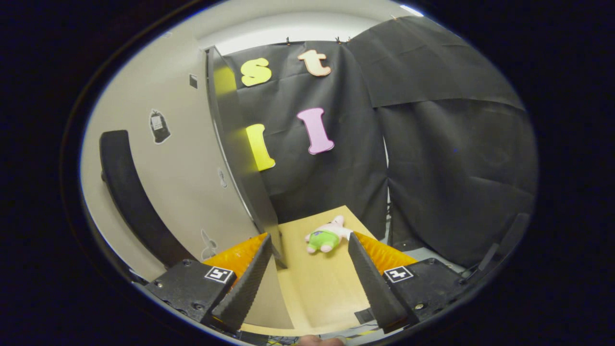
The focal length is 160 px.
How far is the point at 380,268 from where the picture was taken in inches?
3.12

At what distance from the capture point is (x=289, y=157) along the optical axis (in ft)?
3.266

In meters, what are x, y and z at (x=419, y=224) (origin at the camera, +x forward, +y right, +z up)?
(0.880, 0.821, -0.399)

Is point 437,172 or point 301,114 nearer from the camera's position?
point 437,172

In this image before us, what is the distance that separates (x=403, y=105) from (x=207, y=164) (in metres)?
0.991

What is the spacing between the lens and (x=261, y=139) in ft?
3.107

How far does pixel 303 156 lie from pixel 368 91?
74.0 cm

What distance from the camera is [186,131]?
197mm

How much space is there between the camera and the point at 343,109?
3.207ft

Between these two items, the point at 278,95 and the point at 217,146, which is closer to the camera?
the point at 217,146

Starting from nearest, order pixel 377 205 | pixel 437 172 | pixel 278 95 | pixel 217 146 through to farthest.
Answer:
pixel 217 146
pixel 437 172
pixel 278 95
pixel 377 205

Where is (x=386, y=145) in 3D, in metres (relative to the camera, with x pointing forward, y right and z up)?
(1.006, 0.561, 0.255)

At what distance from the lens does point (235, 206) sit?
0.351m

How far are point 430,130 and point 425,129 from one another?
3.0 cm

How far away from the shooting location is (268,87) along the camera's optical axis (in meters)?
0.876

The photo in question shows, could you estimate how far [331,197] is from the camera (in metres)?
1.106

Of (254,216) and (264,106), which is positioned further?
(264,106)

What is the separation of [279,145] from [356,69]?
35.88 inches

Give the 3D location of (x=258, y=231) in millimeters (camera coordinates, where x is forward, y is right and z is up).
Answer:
(439, -157, -194)

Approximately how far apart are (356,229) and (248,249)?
70.5cm

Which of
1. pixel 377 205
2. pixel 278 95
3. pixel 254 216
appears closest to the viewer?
pixel 254 216

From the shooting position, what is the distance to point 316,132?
97.5cm

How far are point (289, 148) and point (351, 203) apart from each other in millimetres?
663
